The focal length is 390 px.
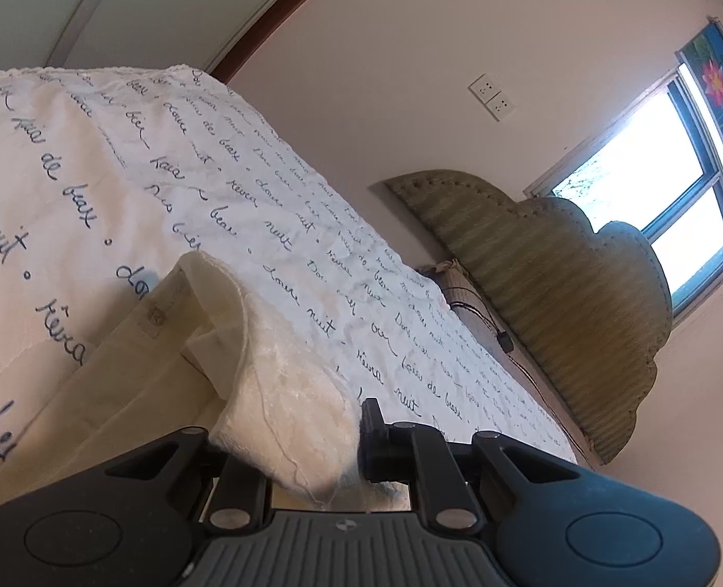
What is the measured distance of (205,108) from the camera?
44.8cm

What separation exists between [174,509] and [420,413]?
37.5cm

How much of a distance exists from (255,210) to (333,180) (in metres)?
1.123

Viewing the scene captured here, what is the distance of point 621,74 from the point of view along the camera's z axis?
3.784 ft

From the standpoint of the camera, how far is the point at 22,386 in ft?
0.389

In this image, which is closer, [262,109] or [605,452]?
[262,109]

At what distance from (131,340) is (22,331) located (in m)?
0.061

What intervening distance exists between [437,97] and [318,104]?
0.448 meters

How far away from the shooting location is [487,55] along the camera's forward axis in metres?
1.201

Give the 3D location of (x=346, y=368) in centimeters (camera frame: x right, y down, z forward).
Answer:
(-1.4, 6.8, 34.9)

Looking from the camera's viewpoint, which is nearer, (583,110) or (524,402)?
(524,402)

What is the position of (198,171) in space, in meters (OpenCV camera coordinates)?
(-0.159, -0.122, 0.344)

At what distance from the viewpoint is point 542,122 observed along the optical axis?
1294mm

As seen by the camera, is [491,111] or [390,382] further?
[491,111]

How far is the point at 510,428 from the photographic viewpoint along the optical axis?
61.9cm

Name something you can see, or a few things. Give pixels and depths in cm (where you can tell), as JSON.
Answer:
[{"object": "bright window", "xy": [660, 177]}, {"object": "padded green headboard", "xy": [582, 306], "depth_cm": 152.6}, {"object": "white bedsheet", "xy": [65, 151], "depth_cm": 20.4}, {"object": "pants", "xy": [143, 384], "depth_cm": 16.3}]

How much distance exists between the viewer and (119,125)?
27.6cm

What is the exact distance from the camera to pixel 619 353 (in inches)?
62.46
